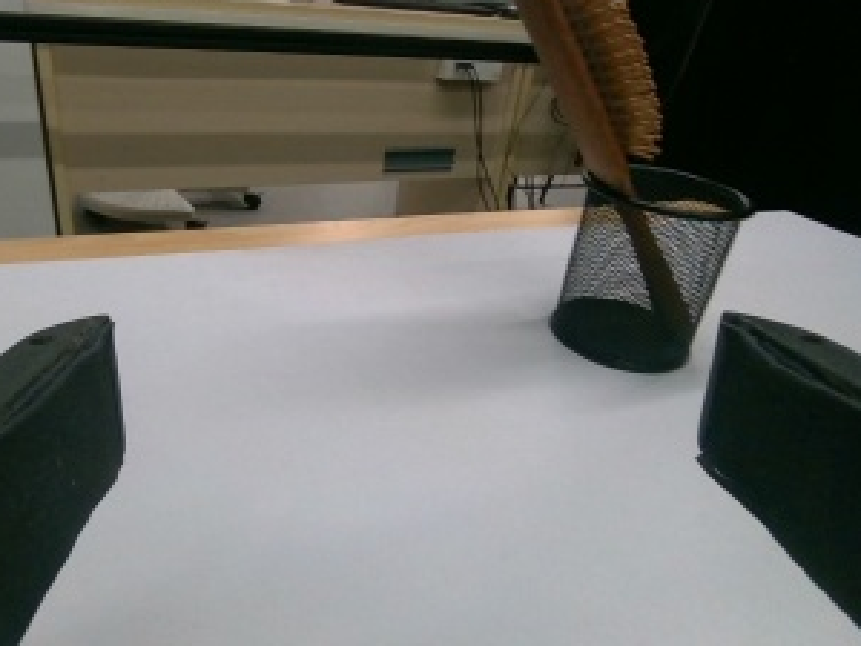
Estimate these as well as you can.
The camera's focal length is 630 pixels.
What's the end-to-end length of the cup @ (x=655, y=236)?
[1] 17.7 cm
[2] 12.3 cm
2
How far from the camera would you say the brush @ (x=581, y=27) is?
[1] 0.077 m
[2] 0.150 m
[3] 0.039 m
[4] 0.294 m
4
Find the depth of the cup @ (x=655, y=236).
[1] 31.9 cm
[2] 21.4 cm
1
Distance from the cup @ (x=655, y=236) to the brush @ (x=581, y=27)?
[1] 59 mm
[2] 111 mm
2
